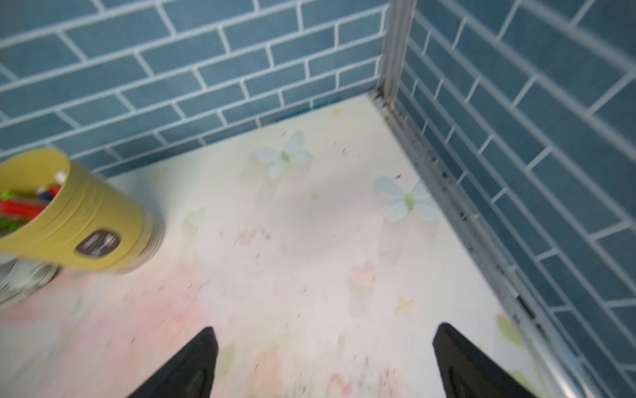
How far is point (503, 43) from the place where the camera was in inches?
10.89

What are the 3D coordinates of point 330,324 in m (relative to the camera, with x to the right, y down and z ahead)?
(0.013, 0.153, 0.310)

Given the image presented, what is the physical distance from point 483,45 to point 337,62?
0.232 m

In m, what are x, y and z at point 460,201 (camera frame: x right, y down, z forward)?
(0.246, -0.007, 0.396)

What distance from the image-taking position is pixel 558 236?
28.6 centimetres

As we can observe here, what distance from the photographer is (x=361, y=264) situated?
0.343 meters

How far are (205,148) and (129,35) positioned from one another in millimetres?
198

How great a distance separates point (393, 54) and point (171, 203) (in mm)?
509

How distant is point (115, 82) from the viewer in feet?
1.157

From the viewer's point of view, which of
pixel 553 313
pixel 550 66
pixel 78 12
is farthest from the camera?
pixel 553 313

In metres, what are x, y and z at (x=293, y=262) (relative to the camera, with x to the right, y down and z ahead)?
(-0.044, 0.084, 0.352)

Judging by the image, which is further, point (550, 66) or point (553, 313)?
point (553, 313)

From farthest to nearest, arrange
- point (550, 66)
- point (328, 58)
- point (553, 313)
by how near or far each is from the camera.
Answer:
point (328, 58), point (553, 313), point (550, 66)

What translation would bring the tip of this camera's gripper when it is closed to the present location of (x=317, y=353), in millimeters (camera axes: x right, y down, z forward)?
(-6, 132, 201)

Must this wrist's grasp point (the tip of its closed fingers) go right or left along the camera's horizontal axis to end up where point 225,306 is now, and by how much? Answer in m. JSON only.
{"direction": "left", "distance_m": 0.143}

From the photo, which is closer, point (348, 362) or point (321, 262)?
point (348, 362)

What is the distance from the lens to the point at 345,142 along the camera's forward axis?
455 mm

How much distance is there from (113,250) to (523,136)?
57.4cm

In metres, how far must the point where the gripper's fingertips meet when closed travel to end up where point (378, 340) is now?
0.245

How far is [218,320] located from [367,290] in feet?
0.721

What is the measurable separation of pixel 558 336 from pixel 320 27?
55.6cm

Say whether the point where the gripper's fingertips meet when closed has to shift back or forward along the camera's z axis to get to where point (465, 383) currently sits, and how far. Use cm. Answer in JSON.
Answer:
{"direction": "back", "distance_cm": 2.1}

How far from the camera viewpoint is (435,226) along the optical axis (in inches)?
14.23

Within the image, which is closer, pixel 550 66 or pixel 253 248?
pixel 550 66

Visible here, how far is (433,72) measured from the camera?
1.321 feet

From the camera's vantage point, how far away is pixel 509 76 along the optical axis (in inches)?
11.19

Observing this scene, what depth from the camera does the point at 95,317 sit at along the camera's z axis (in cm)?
33.8
